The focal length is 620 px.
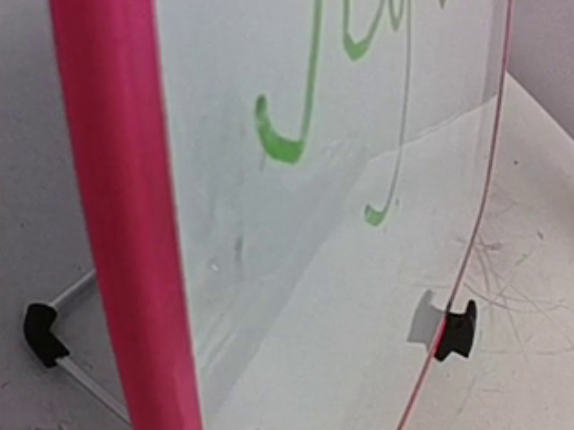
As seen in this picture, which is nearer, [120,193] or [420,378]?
[120,193]

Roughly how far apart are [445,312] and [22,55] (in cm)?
27.7

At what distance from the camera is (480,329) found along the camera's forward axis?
1.217 feet

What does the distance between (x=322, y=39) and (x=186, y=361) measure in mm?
51

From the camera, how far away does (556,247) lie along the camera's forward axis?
0.484 m

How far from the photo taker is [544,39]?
0.642 m

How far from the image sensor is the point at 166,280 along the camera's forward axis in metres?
0.058

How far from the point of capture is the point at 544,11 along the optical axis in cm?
62.8

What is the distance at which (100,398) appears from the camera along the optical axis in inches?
8.86

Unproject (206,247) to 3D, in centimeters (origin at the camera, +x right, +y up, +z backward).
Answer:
(-0.9, -0.4, -6.7)

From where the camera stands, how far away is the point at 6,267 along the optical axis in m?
0.233

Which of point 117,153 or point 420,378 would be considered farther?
point 420,378

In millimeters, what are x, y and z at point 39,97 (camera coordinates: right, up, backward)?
(-125, 59, -292)

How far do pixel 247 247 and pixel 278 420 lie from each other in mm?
45

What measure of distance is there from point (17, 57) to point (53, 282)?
13.4 cm

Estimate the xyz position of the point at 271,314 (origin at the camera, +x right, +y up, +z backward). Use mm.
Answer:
(-2, -15, -94)

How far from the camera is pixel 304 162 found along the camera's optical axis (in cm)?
9.6

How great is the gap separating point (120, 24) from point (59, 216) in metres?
0.235

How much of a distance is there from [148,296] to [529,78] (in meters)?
0.703

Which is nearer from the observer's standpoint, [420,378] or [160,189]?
[160,189]

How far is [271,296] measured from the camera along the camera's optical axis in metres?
0.092
